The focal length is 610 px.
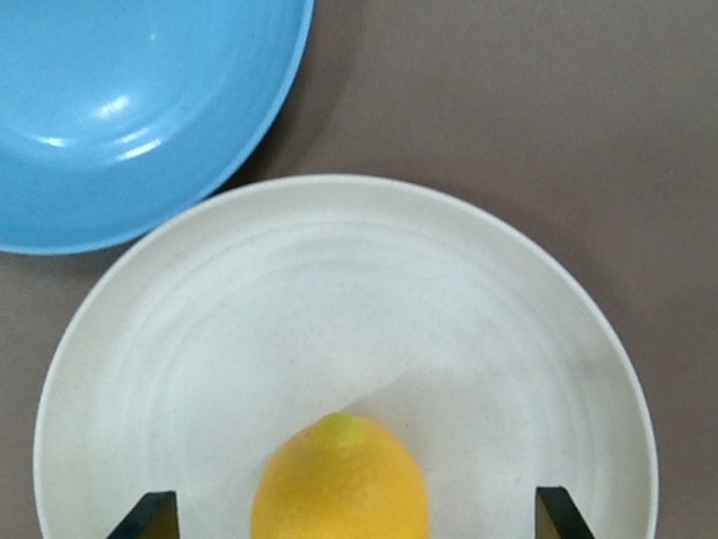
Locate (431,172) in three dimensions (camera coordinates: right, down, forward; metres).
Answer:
(0.028, -0.037, 0.230)

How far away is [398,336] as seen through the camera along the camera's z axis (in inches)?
9.00

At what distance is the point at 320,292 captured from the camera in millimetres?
229

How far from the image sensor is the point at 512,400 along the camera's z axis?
0.735ft

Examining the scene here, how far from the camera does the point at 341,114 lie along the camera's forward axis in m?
0.230

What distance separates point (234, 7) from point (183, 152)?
0.186 ft

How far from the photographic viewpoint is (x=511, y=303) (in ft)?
0.701

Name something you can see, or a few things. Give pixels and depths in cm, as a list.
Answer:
- lemon (342,530): 18.5 cm

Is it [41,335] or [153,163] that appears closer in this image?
[153,163]

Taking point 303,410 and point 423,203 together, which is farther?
point 303,410

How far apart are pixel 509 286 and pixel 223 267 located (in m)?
0.103

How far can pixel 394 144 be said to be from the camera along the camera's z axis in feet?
0.756

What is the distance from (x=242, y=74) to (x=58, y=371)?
0.122 meters

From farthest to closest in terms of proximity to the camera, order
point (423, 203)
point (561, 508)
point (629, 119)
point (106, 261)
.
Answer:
point (106, 261)
point (629, 119)
point (423, 203)
point (561, 508)

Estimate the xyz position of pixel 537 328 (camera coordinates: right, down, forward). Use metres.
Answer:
(0.064, 0.021, 0.212)

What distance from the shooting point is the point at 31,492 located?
265mm

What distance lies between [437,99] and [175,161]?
0.099 m

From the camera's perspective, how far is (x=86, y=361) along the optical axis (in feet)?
0.714
